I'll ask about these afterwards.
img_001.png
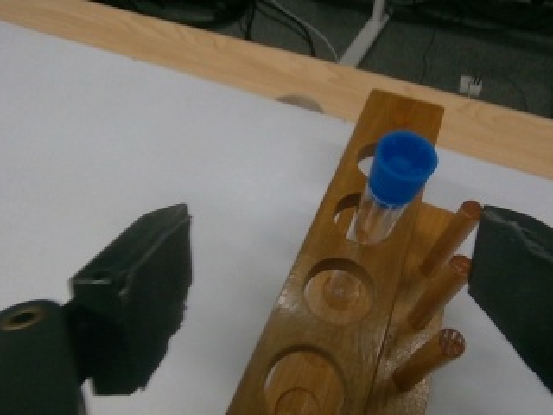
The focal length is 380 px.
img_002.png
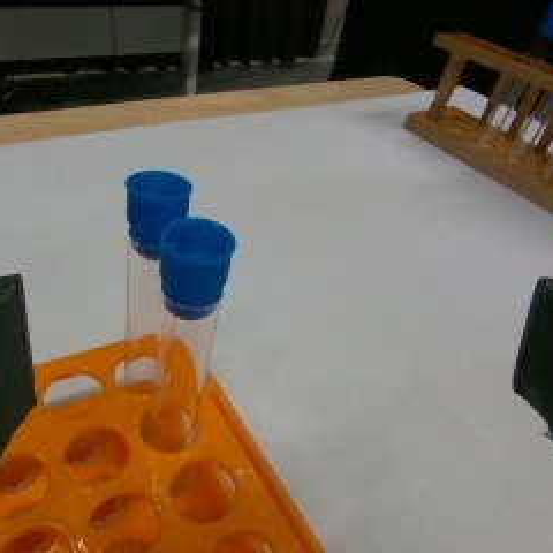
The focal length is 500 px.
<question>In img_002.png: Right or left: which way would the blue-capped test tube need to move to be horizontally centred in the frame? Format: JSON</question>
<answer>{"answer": "left"}</answer>
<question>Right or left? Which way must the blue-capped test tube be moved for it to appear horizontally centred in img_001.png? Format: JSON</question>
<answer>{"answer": "left"}</answer>
